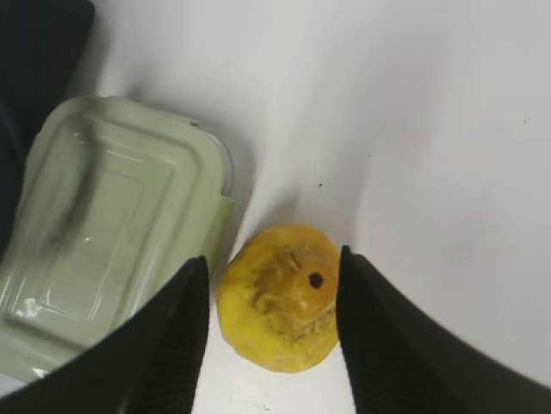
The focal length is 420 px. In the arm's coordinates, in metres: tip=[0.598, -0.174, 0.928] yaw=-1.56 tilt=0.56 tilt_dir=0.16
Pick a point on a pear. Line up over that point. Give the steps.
Pear: at (279, 297)
Where the gripper would land: (283, 268)
Error right in the image ≈ -0.002 m
Error up in the image ≈ -0.013 m
Image right, in the arm's axes = (cos(yaw), sin(yaw)) = (cos(-1.56), sin(-1.56)) = (0.011, -1.000)
Image up, in the arm's axes = (-sin(yaw), cos(yaw)) = (1.000, 0.011)
Move = error right * image right + error up * image up = -0.002 * (0.011, -1.000) + (-0.013) * (1.000, 0.011) = (-0.013, 0.002) m
Target = tip + move = (0.598, -0.174) + (-0.013, 0.002) = (0.585, -0.172) m
Distance to move = sqrt((-0.013)^2 + 0.002^2) = 0.013 m
Lined up to begin with (within 0.02 m)? 0.013 < 0.02, so yes
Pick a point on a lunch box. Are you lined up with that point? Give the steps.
Lunch box: at (112, 234)
Where the gripper would land: (283, 268)
Error right in the image ≈ -0.085 m
Error up in the image ≈ 0.015 m
Image right, in the arm's axes = (cos(yaw), sin(yaw)) = (cos(-1.56), sin(-1.56)) = (0.011, -1.000)
Image up, in the arm's axes = (-sin(yaw), cos(yaw)) = (1.000, 0.011)
Move = error right * image right + error up * image up = -0.085 * (0.011, -1.000) + 0.015 * (1.000, 0.011) = (0.014, 0.085) m
Target = tip + move = (0.598, -0.174) + (0.014, 0.085) = (0.612, -0.089) m
Distance to move = sqrt(0.014^2 + 0.085^2) = 0.086 m
Lined up (within 0.02 m)? 0.086 >= 0.02, so no
